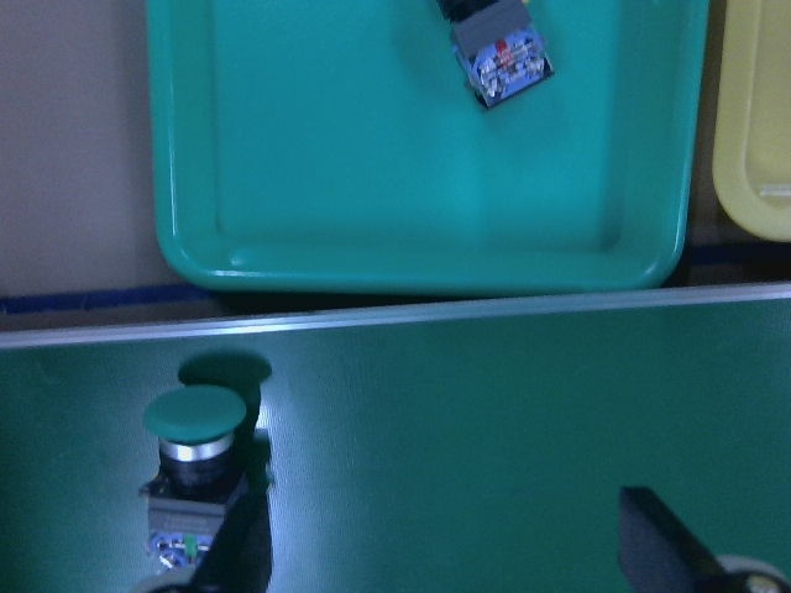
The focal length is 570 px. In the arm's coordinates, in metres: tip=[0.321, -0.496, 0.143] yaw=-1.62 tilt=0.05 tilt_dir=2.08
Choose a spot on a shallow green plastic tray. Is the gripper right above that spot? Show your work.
Shallow green plastic tray: at (330, 159)
Going straight down, the gripper lands at: (435, 409)
Gap right in the image ≈ -0.049 m
Gap up in the image ≈ 0.108 m
Image right, in the arm's axes = (cos(yaw), sin(yaw)) = (cos(-1.62), sin(-1.62)) = (-0.049, -0.999)
Image up, in the arm's axes = (-sin(yaw), cos(yaw)) = (0.999, -0.049)
Move = gap right · image right + gap up · image up = -0.049 · (-0.049, -0.999) + 0.108 · (0.999, -0.049) = (0.110, 0.044) m
New position = tip + move = (0.321, -0.496) + (0.110, 0.044) = (0.431, -0.452) m
Length of the move = √(0.110² + 0.044²) = 0.118 m
Lined up (within 0.02 m)? 0.118 ≥ 0.02, so no
